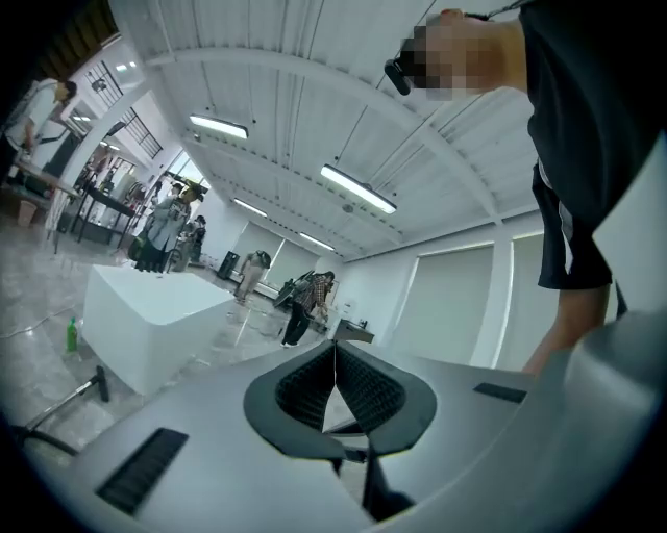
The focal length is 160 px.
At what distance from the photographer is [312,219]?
433.4cm

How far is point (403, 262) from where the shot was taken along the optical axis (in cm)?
316.1

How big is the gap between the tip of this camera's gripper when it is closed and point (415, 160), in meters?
2.178

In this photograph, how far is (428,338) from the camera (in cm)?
199.5

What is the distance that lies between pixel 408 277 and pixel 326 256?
2915 mm

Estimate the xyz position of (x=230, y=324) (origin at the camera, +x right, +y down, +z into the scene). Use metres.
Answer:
(-1.659, 0.950, 2.205)

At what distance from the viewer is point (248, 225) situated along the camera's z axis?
4627 millimetres

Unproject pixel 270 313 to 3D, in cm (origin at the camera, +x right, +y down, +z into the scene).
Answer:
(-166.6, 127.6, 390.4)

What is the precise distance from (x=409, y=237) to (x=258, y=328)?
341.4 cm

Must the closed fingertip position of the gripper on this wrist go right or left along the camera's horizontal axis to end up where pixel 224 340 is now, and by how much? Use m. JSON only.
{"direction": "left", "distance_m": 1.402}

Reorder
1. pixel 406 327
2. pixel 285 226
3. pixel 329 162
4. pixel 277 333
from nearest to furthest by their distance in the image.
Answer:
pixel 329 162
pixel 406 327
pixel 277 333
pixel 285 226

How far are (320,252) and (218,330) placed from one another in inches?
153.75

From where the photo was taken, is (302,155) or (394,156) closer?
(394,156)

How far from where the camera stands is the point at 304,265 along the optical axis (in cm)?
508.4

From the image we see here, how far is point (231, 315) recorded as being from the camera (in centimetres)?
253.8

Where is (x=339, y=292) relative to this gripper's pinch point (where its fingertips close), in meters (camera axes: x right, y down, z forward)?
(0.180, 0.869, 5.325)

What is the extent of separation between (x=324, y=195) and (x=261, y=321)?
2832 mm

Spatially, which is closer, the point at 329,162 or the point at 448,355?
the point at 448,355

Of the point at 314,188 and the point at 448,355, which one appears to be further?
the point at 314,188

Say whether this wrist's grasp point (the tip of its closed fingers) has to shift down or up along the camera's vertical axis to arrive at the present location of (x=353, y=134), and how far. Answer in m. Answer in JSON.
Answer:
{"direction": "up", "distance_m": 1.611}

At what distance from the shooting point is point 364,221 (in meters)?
2.955

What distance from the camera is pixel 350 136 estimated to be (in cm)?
160.3

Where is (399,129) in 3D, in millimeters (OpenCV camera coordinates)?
(691, -1432, 1285)

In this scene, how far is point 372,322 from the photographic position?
3.222 meters

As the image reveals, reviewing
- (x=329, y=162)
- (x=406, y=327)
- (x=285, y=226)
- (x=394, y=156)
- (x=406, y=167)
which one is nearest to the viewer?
(x=394, y=156)

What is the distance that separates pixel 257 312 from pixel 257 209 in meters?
2.878

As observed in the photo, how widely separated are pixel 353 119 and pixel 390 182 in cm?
101.1
